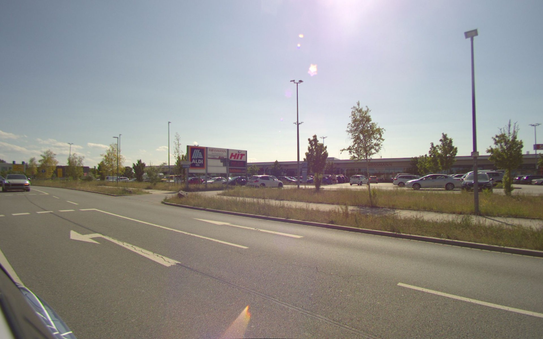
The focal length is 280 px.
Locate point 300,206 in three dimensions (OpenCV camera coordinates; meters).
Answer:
(1.71, 1.91, 14.55)

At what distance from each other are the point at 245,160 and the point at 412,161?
5464cm

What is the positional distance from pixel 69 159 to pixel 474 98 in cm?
6917

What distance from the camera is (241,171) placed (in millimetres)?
34027

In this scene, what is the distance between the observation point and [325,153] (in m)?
25.2

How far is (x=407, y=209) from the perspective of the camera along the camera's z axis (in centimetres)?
1278

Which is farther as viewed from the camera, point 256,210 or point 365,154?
point 365,154

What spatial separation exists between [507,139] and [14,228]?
76.4 feet

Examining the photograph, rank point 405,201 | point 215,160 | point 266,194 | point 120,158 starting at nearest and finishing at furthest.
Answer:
1. point 405,201
2. point 266,194
3. point 215,160
4. point 120,158

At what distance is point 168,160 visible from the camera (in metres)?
47.4

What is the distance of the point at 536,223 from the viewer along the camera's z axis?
9.06m

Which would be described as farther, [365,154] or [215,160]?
[215,160]

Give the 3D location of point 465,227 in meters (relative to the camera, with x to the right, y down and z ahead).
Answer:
(6.00, 1.73, 8.54)

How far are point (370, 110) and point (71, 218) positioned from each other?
48.1ft

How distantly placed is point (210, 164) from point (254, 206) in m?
18.2

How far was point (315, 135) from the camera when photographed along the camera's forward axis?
25.3 m

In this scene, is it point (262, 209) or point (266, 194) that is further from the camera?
point (266, 194)

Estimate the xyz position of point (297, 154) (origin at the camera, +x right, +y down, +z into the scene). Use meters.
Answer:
(2.89, -1.34, 27.26)

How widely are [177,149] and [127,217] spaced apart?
2331 centimetres

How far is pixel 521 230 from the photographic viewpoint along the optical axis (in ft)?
25.2

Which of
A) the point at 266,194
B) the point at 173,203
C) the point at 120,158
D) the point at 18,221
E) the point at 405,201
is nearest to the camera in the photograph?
the point at 18,221

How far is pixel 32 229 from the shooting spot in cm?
789

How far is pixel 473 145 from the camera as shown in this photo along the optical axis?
1120 centimetres
